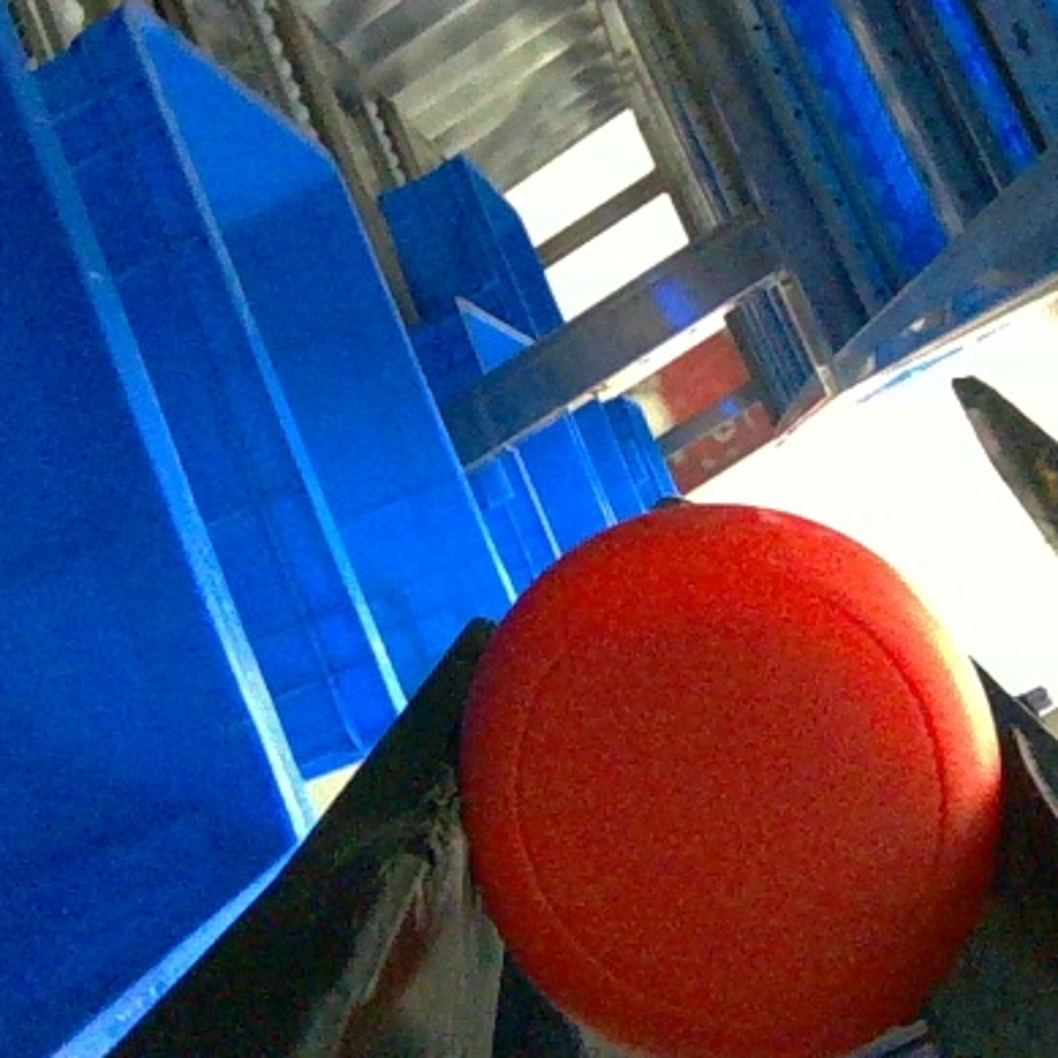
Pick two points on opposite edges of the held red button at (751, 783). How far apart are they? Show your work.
Real span: about 3.6 cm
Edge pixels: (461, 783), (999, 783)
Span in the image = 999 - 461 = 538 px
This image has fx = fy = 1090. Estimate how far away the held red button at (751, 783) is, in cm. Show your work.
Distance from the camera = focal length * real span / span in the image = 1090 * 3.6 / 538 = 7.3 cm
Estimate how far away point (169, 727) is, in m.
0.38
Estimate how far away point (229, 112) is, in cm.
69.4
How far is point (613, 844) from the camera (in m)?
0.07
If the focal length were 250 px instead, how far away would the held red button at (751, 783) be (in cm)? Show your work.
Distance from the camera = focal length * real span / span in the image = 250 * 3.6 / 538 = 1.7 cm
